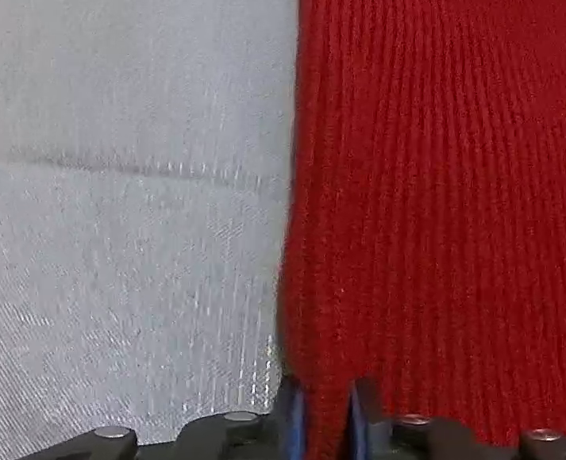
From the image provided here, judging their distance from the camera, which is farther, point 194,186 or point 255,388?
point 194,186

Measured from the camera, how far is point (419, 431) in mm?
104

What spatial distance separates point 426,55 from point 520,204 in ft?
0.275

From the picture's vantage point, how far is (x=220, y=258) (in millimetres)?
193

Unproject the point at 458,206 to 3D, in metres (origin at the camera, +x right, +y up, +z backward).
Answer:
(0.061, 0.008, -0.199)

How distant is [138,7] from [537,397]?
0.225 m

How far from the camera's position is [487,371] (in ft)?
0.552

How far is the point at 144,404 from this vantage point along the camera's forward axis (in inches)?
6.55

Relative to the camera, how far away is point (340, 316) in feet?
0.557

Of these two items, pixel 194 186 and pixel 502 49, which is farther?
pixel 502 49

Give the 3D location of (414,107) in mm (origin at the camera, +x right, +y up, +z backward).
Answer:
(52, 49, -229)

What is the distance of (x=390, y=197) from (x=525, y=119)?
83mm

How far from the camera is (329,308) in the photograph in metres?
0.171

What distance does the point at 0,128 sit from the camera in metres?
0.206

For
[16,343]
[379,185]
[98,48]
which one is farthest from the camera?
[98,48]

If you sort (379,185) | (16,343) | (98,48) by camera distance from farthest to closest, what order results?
(98,48), (379,185), (16,343)

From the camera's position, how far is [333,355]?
6.39 inches

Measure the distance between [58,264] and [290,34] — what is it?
0.463ft

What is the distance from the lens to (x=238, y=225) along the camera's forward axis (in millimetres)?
201

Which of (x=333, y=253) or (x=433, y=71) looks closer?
(x=333, y=253)

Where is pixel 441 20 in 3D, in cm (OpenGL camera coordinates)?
(7.4, 10.0, -26.1)

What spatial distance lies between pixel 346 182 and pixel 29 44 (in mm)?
148

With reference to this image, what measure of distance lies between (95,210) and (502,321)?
0.140m
